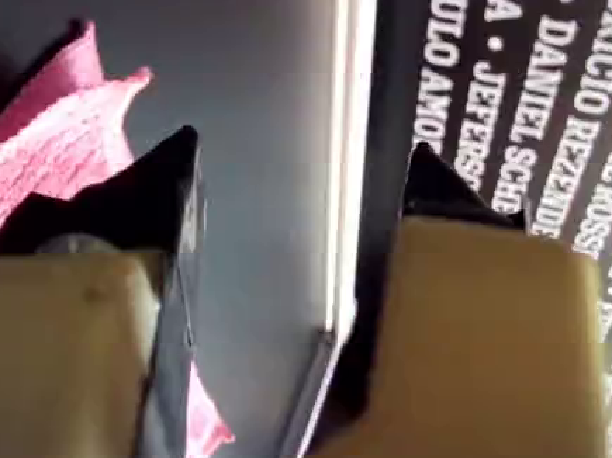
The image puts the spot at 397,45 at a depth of 25.5 in.
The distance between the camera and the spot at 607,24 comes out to 22.4 in.
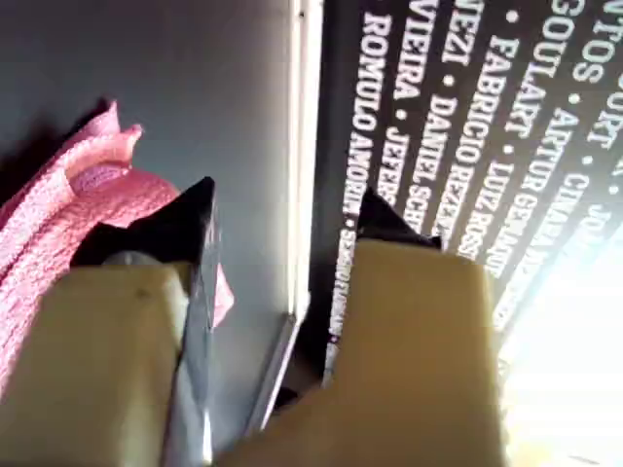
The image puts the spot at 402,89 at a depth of 23.3 in.
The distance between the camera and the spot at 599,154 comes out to 22.5 in.
